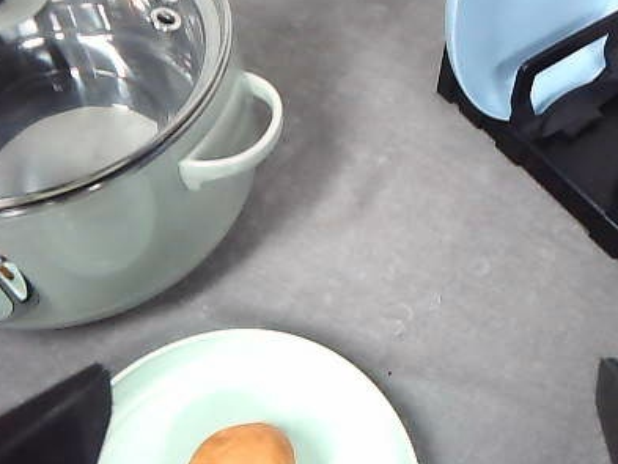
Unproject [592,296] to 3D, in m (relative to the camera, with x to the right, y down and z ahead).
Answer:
(0.185, 0.042, 0.457)

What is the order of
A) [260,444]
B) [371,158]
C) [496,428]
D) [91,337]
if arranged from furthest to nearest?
[371,158], [91,337], [496,428], [260,444]

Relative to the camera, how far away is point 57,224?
0.354 metres

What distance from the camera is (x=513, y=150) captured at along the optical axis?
0.511 metres

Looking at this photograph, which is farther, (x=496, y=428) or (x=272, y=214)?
(x=272, y=214)

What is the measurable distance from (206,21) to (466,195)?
0.707 ft

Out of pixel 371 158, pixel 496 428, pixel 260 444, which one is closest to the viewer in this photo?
pixel 260 444

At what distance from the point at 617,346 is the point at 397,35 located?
1.008 feet

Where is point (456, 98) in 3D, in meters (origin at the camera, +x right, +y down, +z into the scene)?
(0.115, -0.104, 0.543)

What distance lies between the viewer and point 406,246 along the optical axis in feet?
1.582

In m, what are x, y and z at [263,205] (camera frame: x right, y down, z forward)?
(-0.032, -0.019, 0.503)

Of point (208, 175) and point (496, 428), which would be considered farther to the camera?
point (496, 428)

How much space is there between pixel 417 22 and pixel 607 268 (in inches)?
10.45

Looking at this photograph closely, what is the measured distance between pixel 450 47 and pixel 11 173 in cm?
30.1

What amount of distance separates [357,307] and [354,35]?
0.829 feet

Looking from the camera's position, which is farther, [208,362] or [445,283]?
[445,283]

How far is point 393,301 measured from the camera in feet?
1.511

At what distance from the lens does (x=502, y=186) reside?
506 millimetres

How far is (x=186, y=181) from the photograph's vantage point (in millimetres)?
382

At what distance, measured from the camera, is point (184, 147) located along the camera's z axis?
371mm

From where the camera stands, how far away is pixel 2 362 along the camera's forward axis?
0.447 m

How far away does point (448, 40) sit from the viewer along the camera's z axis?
0.442 metres

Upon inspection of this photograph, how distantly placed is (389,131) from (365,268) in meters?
0.121
